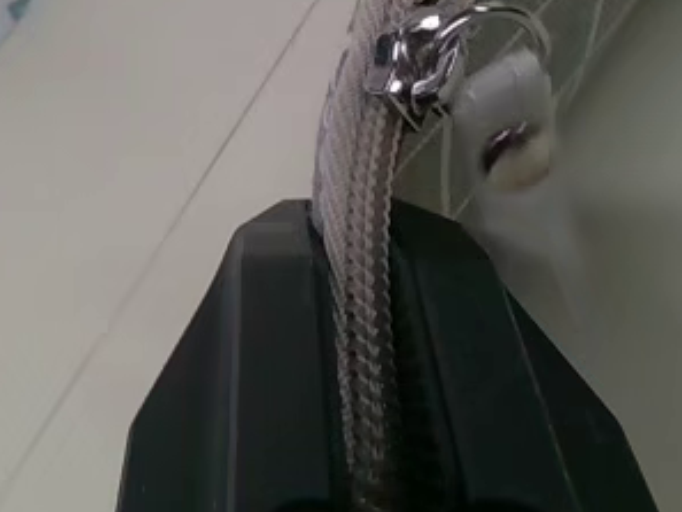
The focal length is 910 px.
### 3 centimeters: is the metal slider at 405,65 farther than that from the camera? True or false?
true

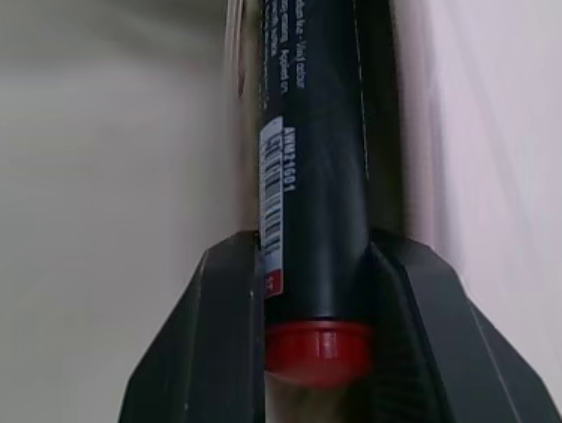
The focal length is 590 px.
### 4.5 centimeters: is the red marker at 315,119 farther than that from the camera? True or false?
true

